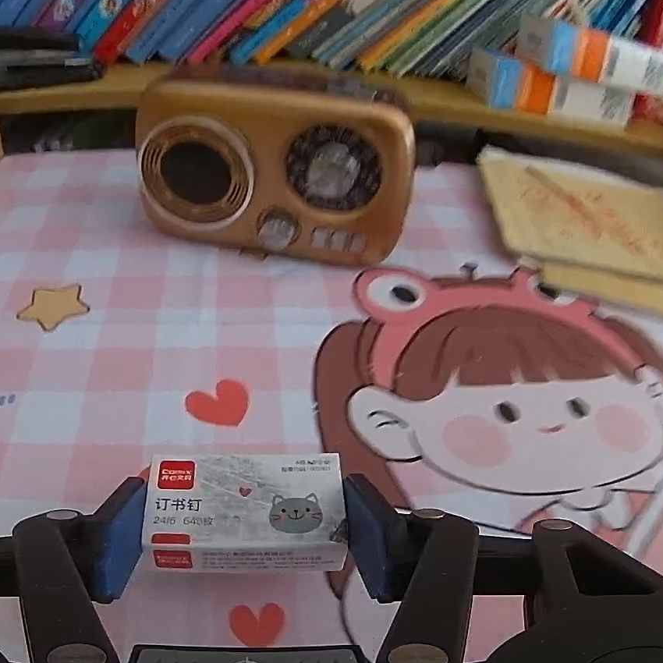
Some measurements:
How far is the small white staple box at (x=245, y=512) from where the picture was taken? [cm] 14 cm
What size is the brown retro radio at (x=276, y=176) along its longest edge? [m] 0.13 m
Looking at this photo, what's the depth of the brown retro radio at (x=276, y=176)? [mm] 266 mm
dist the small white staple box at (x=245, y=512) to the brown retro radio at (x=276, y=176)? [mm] 176 mm
